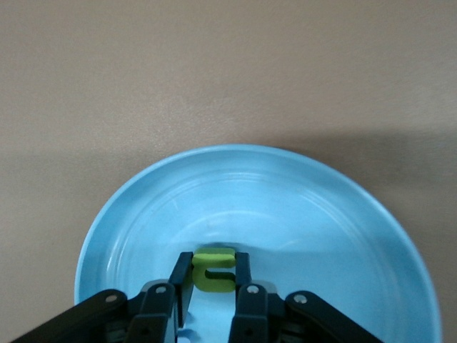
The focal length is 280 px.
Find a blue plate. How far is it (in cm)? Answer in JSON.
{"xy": [316, 235], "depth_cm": 15.9}
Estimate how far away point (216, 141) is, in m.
0.17
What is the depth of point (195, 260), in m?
0.15
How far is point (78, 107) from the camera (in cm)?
18.2
